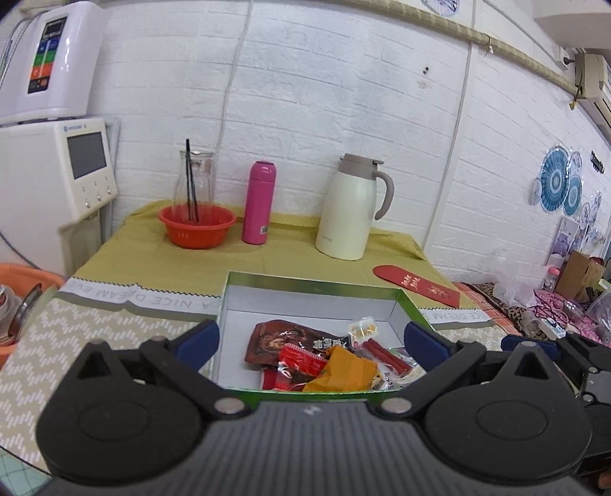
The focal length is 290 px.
Estimate the distance from the camera to the spot at (186, 346).
9.9cm
Does the spot at (276, 285) fall at a range of less than 60cm from the camera?
yes
Could you tell me how far apart the spot at (504, 101) and the spot at (210, 142) really are?
97.8cm
